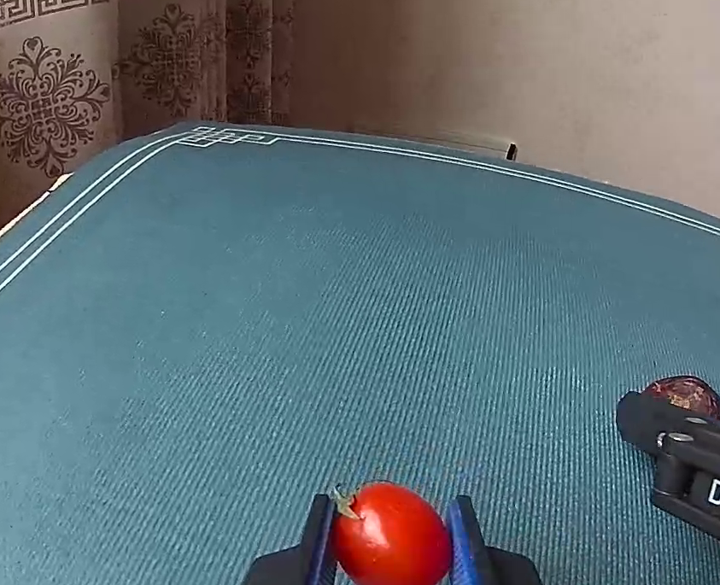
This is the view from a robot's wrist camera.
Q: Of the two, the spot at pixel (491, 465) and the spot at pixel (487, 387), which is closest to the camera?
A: the spot at pixel (491, 465)
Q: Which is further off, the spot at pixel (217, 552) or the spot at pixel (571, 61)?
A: the spot at pixel (571, 61)
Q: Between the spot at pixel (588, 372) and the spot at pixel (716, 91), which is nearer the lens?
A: the spot at pixel (588, 372)
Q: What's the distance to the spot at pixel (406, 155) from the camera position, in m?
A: 0.424 m
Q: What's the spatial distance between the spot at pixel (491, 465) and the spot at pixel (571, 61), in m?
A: 1.267 m
